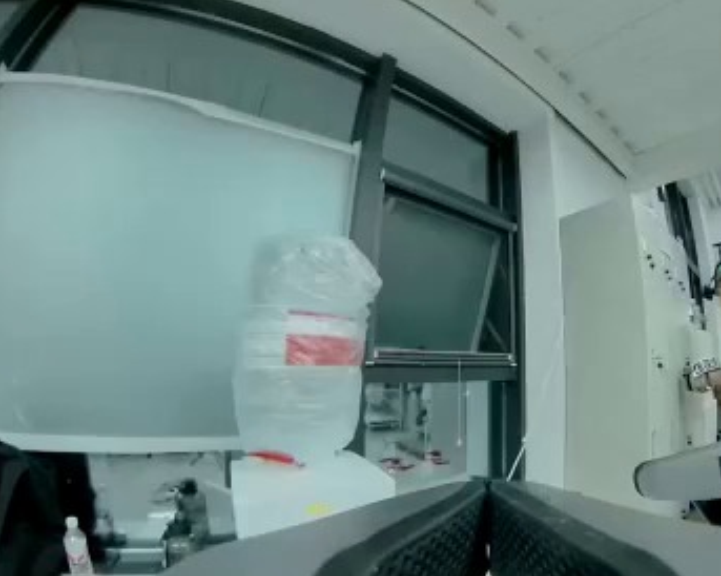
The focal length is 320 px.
**Estimate depth: point column 625, row 295. I need it in centimetres.**
Around 122 cm

**Compare the depth of the dispenser located at column 299, row 474 and point column 488, row 101. Which is farther?**
Point column 488, row 101

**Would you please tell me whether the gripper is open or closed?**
It looks closed.

**The dispenser located at column 299, row 474 and point column 625, row 295: distance (centimetres)?**
Around 162 cm

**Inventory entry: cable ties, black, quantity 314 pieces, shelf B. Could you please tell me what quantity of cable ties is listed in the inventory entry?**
314 pieces

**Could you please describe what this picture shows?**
It shows an indoor room seen from a gripper's camera, with a large plastic-wrapped water jug on a white dispenser in front of dark-framed windows, a pale cabinet to the right and a small bottle at the lower left.

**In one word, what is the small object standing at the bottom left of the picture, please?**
Bottle

